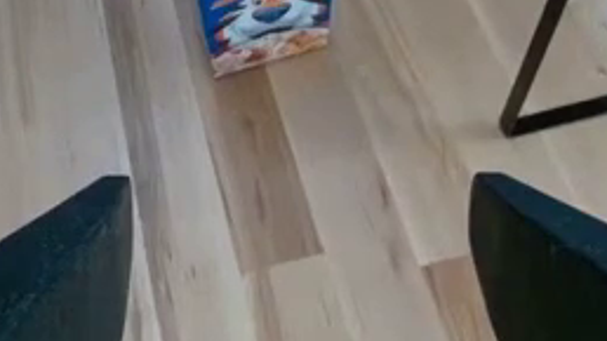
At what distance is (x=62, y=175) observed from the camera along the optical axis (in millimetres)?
414

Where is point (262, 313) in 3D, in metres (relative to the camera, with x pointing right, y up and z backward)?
(-0.021, -0.069, -0.383)

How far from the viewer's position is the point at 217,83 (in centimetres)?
44.5

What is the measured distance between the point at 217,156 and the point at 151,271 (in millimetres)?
73

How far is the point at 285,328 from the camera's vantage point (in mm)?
380

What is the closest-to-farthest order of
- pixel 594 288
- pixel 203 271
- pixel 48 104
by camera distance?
pixel 594 288 < pixel 203 271 < pixel 48 104

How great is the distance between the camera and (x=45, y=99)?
43.6cm

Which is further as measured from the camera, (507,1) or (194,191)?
(507,1)

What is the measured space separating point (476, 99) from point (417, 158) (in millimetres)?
53

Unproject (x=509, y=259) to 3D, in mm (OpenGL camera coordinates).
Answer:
(25, -10, -97)

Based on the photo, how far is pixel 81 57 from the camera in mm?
451

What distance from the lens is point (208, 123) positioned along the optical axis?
0.433 metres

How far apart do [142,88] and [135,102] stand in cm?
1.1

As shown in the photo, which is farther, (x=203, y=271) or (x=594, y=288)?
(x=203, y=271)

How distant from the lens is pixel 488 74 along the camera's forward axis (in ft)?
1.489

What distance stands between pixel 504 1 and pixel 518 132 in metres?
0.097

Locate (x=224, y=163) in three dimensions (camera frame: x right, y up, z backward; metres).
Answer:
(-0.044, 0.005, -0.421)

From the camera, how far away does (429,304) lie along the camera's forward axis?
1.275 ft

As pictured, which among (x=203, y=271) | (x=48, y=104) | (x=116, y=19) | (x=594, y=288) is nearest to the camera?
(x=594, y=288)

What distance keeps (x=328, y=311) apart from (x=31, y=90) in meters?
0.214

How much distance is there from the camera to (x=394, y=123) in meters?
0.436

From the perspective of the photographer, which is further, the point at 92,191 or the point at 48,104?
the point at 48,104

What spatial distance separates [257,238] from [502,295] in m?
0.305
